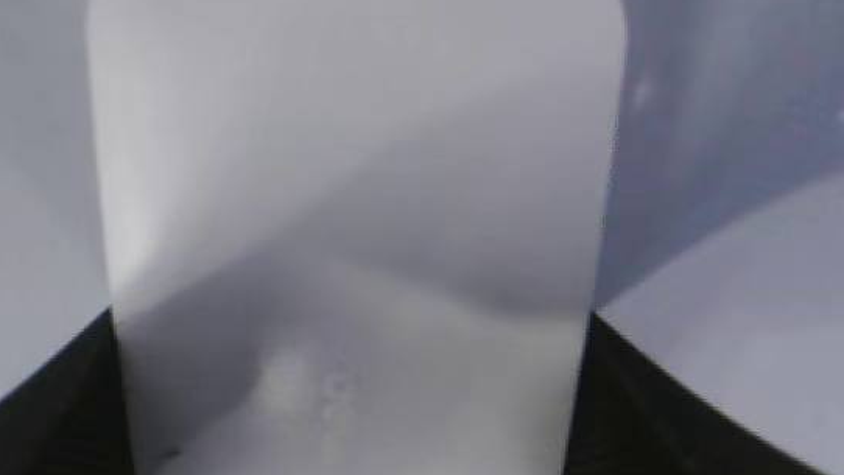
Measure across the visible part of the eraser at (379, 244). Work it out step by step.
Physical span ≈ 6.3 cm
Endpoints: (105, 244), (600, 244)
Span in the image = 600 - 105 = 495 px
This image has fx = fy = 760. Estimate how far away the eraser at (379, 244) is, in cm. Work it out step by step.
Depth = focal length × physical span / span in the image = 760 × 6.3 / 495 = 9.7 cm
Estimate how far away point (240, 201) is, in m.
0.096
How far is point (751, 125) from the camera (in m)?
0.116
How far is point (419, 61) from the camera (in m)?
0.089
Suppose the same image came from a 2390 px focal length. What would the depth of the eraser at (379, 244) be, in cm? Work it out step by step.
Depth = focal length × physical span / span in the image = 2390 × 6.3 / 495 = 30.4 cm
